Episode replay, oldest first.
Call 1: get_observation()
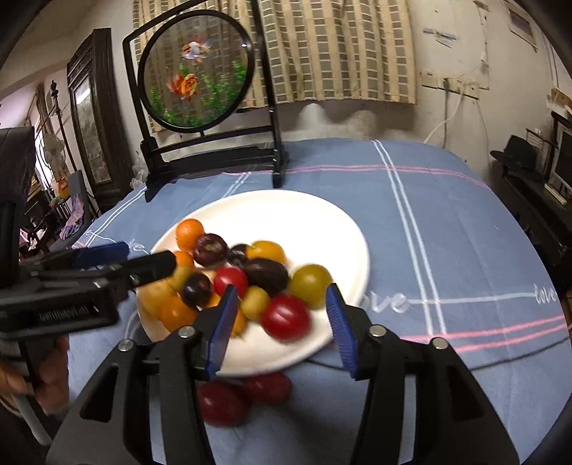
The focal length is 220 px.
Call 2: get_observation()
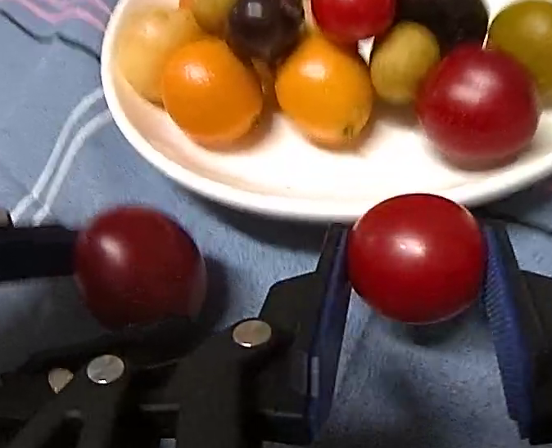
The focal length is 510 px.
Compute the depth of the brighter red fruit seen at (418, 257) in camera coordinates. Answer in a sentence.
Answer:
From the viewpoint of this photo, the brighter red fruit seen at (418, 257) is 0.105 m away.
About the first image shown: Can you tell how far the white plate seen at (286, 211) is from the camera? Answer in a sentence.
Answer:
The distance between the camera and the white plate seen at (286, 211) comes out to 0.299 m.
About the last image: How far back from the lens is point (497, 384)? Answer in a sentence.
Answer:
Point (497, 384) lies at roughly 0.129 m from the camera.
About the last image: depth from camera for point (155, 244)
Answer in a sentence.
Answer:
Point (155, 244) has a depth from the camera of 0.142 m.
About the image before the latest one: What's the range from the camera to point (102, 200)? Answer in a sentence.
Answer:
The estimated depth of point (102, 200) from the camera is 1.373 m.
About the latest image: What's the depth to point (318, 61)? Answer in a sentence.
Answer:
Measured from the camera, point (318, 61) is 0.163 m away.
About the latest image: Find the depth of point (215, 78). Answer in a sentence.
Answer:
Measured from the camera, point (215, 78) is 0.172 m away.
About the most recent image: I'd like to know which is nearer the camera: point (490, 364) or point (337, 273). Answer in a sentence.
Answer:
The nearer to the camera, of point (490, 364) and point (337, 273), is point (337, 273).
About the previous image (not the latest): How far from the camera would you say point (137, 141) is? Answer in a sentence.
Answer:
Point (137, 141) lies at roughly 1.236 m from the camera.
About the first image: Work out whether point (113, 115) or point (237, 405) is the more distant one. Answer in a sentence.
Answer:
When point (113, 115) and point (237, 405) are compared by camera distance, the farther is point (113, 115).
